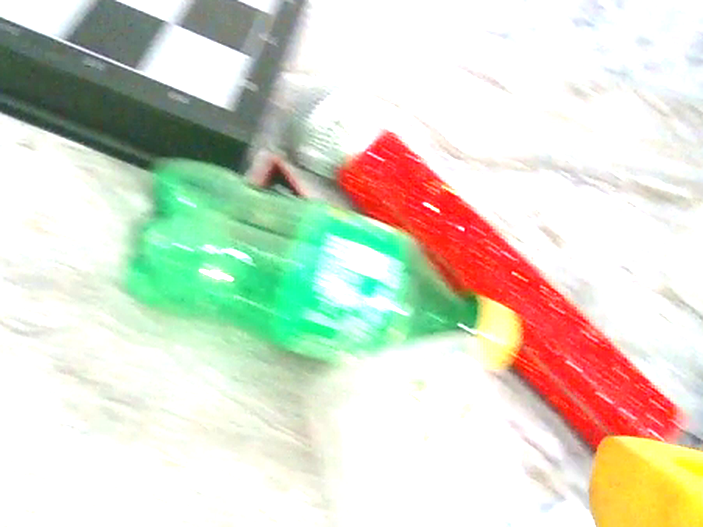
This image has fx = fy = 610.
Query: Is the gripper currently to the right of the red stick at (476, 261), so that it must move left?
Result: no
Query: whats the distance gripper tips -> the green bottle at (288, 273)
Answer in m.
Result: I estimate 0.133 m.
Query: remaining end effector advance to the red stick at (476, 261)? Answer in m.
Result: Approximately 0.180 m.
